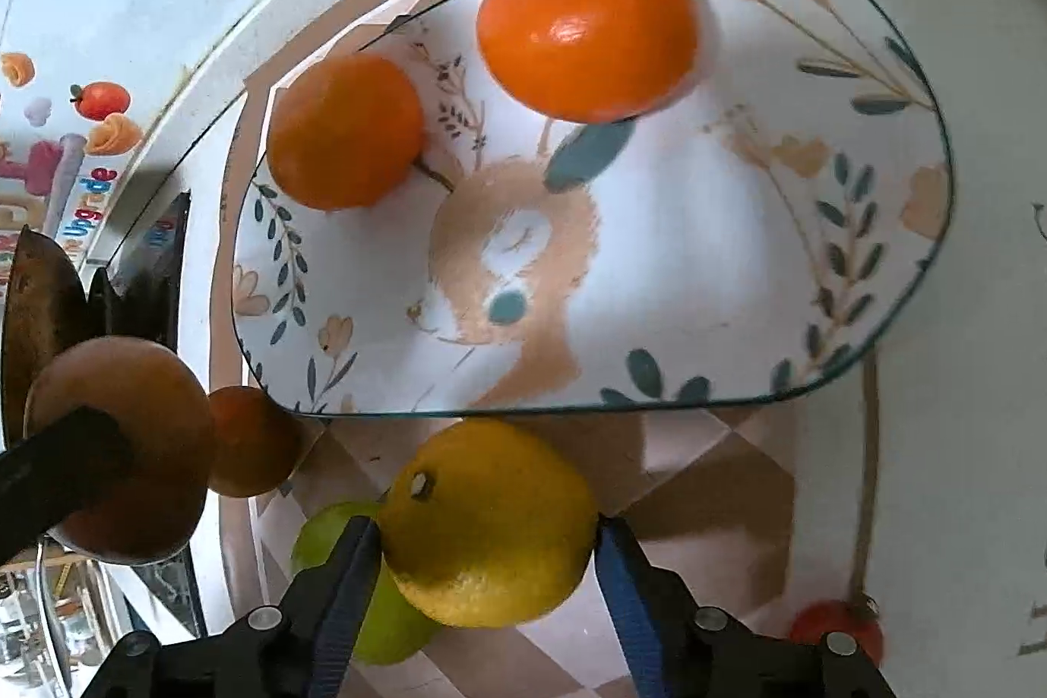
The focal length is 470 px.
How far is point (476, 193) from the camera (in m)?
0.15
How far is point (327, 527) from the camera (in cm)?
14.6
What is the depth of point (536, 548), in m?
0.10
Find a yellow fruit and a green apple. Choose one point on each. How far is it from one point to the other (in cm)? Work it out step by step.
Yellow fruit: pixel (488, 522), depth ≈ 9.5 cm
Green apple: pixel (395, 629), depth ≈ 13.3 cm
Offset across the image ≈ 5.4 cm
Depth offset = 13.3 − 9.5 = 3.8 cm
Distance = √(offset across the image² + depth offset²) = √(5.4² + 3.8²) = 6.6 cm
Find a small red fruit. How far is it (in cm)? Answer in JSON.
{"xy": [830, 615], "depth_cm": 8.4}
